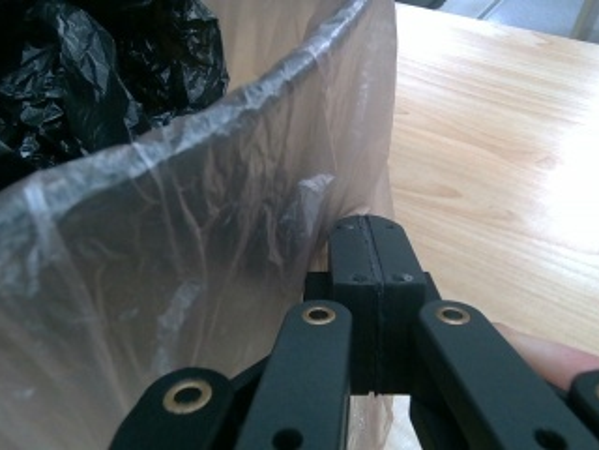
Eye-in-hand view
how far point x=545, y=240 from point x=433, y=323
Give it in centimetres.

about 19.3 centimetres

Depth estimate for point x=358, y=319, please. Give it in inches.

about 3.2 inches

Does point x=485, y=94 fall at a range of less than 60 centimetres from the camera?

yep

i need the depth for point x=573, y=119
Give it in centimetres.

about 28.7 centimetres

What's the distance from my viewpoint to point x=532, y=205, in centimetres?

about 23.9 centimetres

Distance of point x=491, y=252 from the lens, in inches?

about 8.7 inches

